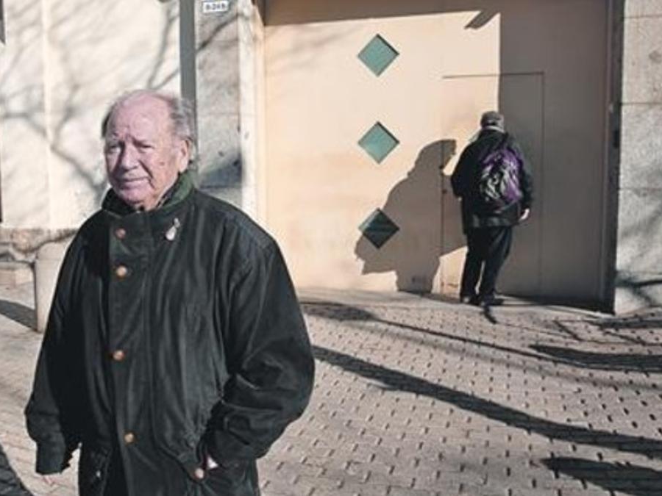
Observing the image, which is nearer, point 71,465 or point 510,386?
point 71,465

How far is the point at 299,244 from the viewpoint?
8736 mm

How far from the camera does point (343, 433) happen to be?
4.52 metres

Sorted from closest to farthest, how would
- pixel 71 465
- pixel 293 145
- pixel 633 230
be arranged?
pixel 71 465 < pixel 633 230 < pixel 293 145

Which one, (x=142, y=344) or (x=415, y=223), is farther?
(x=415, y=223)

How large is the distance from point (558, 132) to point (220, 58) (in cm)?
350

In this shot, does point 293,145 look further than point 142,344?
Yes

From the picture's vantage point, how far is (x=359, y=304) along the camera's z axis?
7901 mm

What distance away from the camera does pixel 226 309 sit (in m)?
2.15

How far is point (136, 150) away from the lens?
2084 millimetres

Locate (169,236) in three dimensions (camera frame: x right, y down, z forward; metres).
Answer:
(-0.44, -0.03, 2.14)

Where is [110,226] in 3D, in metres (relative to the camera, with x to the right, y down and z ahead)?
(-0.61, -0.06, 2.17)

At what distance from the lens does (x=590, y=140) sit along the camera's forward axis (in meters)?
7.73

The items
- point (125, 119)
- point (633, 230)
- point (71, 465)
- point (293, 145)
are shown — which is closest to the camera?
point (125, 119)

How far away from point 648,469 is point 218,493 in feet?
8.53

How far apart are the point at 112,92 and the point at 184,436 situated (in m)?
7.46

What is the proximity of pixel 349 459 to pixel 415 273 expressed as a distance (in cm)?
439

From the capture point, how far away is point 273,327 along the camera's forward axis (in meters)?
2.15

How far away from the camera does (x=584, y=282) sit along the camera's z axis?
7924 mm

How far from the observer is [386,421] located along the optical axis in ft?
15.4

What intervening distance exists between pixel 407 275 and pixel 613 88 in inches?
109

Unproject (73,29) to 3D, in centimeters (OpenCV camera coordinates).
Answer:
(-293, -249, 900)

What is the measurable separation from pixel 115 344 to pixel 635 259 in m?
6.05
